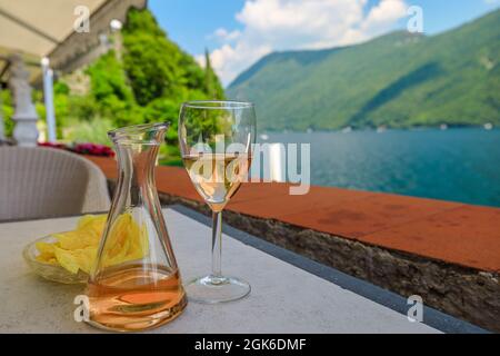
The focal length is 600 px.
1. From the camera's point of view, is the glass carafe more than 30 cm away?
Yep
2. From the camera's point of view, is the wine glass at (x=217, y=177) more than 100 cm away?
Nope
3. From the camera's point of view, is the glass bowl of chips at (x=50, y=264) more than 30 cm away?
Yep
